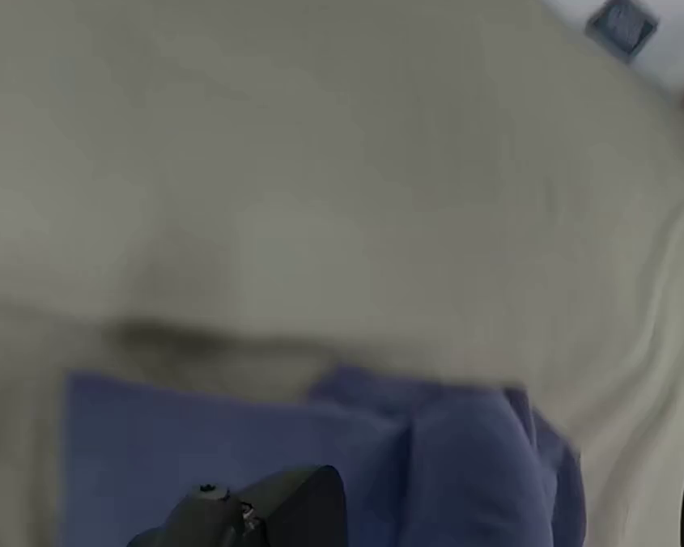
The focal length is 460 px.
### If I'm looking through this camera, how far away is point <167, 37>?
28.3 cm

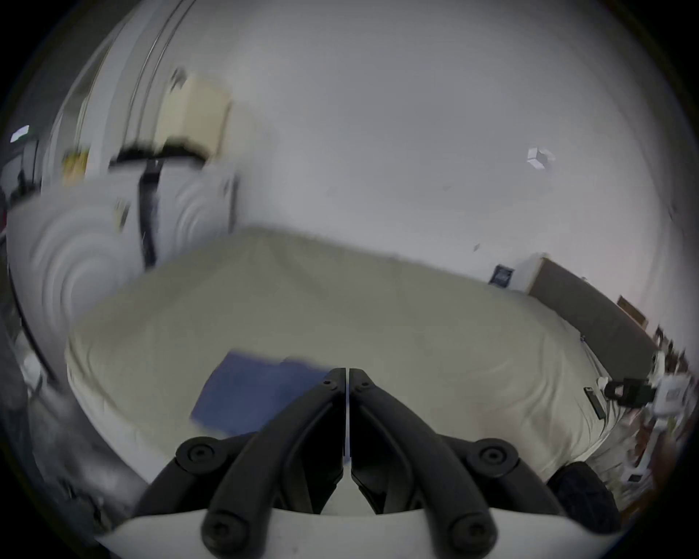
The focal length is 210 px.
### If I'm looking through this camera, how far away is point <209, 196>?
84.9 cm

